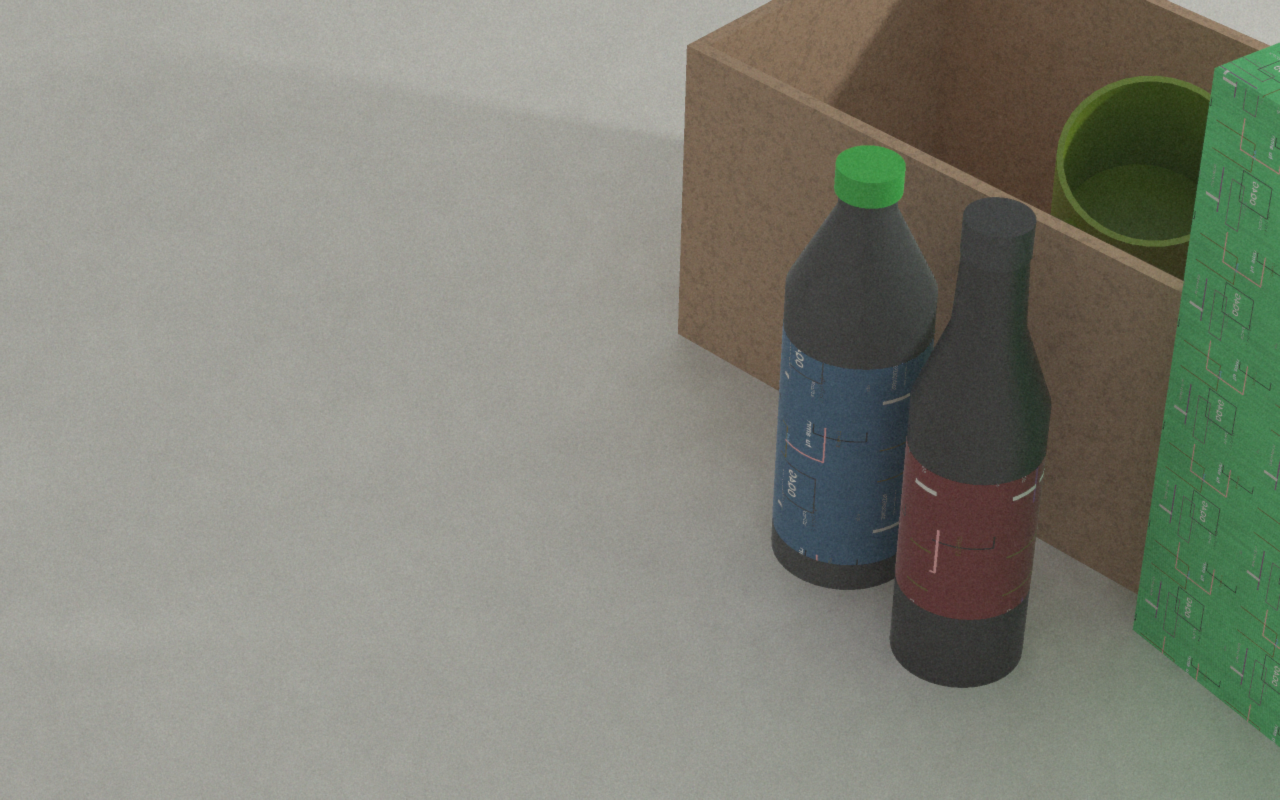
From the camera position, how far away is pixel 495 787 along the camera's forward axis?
137.4cm

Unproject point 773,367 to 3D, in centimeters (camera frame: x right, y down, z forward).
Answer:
(6.6, -1.6, 159.9)

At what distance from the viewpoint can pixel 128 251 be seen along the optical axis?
66.59 inches

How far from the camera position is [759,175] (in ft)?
5.06

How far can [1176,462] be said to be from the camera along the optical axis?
139.3 cm

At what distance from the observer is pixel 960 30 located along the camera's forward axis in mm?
1680

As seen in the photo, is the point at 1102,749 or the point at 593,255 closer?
the point at 1102,749

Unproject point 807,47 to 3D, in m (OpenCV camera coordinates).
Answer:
(0.083, -0.175, 1.602)

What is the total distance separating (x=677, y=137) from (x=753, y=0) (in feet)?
0.53

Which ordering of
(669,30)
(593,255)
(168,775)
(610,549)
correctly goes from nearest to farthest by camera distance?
(168,775)
(610,549)
(593,255)
(669,30)

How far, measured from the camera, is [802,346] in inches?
55.69

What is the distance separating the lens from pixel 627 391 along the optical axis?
1601 millimetres

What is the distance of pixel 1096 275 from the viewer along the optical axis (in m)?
1.41

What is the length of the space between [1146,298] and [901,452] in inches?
5.16

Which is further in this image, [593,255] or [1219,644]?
[593,255]

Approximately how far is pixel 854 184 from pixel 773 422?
0.772ft

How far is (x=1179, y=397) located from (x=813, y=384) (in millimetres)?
160

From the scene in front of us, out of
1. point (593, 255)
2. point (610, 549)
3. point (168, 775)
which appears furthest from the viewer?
point (593, 255)

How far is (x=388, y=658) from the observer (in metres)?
1.44

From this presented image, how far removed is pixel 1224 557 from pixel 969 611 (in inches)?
4.41

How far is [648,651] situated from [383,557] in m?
0.14

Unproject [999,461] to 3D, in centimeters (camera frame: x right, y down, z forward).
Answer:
(15.1, 2.6, 135.4)
